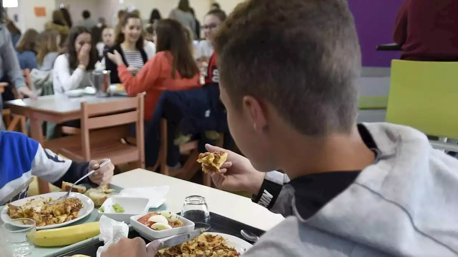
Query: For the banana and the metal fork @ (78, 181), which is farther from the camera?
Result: It would be the metal fork.
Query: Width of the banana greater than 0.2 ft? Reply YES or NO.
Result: NO
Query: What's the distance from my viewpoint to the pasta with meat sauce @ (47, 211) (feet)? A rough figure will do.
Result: 5 ft from the camera.
